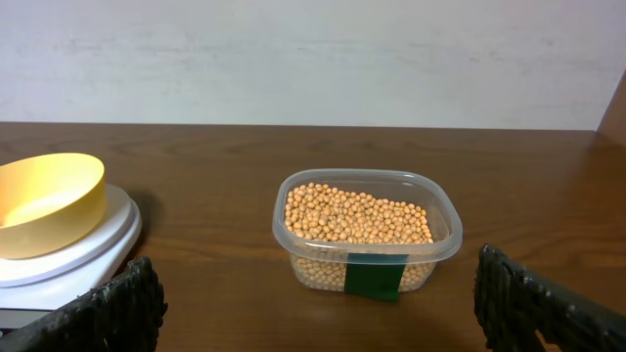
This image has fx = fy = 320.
(1) Estimate the left/right move needed to align the gripper with the small pale yellow bowl near x=53, y=198. Tell me briefly.
Solution: 0.270 m to the left, roughly.
(2) so is the white scale near x=44, y=282 left of the tool tip or what
(Y/N)
Solution: Y.
(3) Give the along-axis distance from the fingertip plane to the small pale yellow bowl near x=53, y=198. Tell me briefly.
Solution: 0.215 m or so.
(4) Ignoring left-right and up-down, how far ahead of the fingers along the gripper's axis is the white scale near x=44, y=282? Tell me briefly.
Solution: Approximately 0.130 m.
